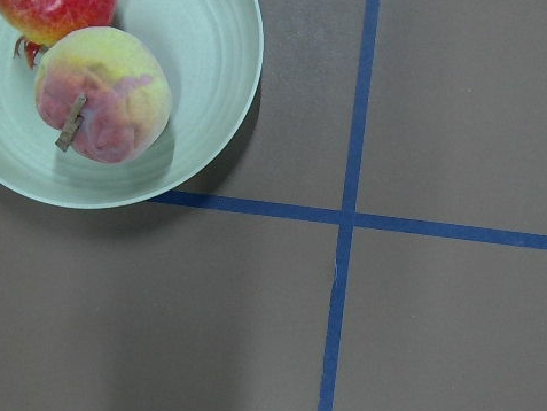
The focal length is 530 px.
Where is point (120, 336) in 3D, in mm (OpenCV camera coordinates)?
(-110, 95, 378)

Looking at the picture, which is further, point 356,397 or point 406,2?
point 406,2

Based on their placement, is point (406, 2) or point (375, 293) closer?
point (375, 293)

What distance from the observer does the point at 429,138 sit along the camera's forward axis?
1.306 feet

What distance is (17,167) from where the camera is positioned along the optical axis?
376 mm

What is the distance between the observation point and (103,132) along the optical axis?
1.085ft

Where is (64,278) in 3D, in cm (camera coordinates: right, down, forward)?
(-15.1, 5.3, 38.4)

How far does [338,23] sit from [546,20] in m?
0.16

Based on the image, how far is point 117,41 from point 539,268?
0.33 meters

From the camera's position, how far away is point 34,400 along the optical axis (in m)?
0.37

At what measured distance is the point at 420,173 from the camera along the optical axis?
0.40m

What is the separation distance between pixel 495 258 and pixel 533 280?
0.03 meters

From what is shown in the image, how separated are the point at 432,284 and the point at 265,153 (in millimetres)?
156

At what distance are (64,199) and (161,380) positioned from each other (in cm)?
14.4

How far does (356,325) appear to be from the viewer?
1.244ft

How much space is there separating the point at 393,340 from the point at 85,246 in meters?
0.23

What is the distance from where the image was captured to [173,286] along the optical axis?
38.3cm

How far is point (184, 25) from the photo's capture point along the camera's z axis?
0.40m

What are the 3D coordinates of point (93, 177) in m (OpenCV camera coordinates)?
(-0.129, -0.020, 0.384)

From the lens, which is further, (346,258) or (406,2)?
(406,2)

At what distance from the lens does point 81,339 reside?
1.239 feet
